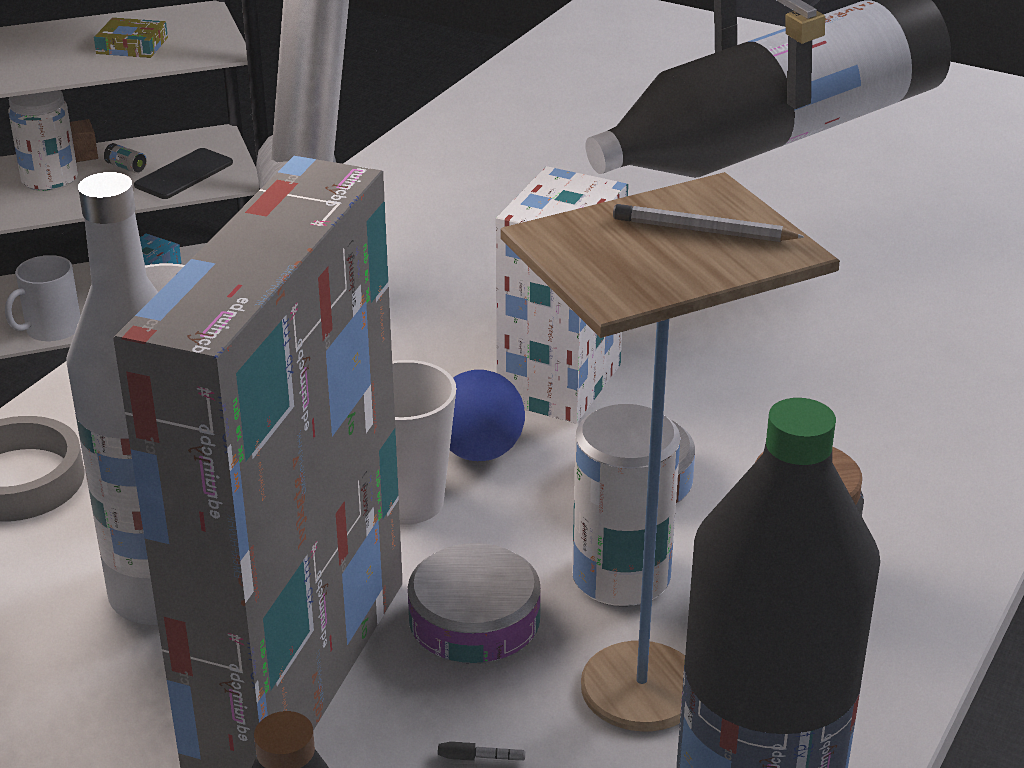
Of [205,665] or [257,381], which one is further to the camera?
[205,665]

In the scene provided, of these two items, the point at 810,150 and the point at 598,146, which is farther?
the point at 810,150

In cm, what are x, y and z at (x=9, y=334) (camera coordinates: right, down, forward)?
(-79.0, -7.8, 271.6)

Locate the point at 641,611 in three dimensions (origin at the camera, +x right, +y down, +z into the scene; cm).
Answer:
(7.7, 13.6, 103.2)

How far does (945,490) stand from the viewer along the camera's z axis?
4.054ft

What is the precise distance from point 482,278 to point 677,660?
493 mm

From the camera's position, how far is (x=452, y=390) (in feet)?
3.83

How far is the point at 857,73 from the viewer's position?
1.37 metres

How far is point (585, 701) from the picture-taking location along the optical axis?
105.9 centimetres

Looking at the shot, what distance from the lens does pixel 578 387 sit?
128.4cm

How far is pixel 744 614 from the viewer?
0.80m

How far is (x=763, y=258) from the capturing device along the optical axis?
877mm

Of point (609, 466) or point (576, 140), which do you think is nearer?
point (609, 466)

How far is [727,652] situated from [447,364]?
59.3 centimetres

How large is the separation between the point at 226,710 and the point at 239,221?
0.27 metres

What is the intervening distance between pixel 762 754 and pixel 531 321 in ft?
1.63

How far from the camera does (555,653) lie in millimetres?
1098
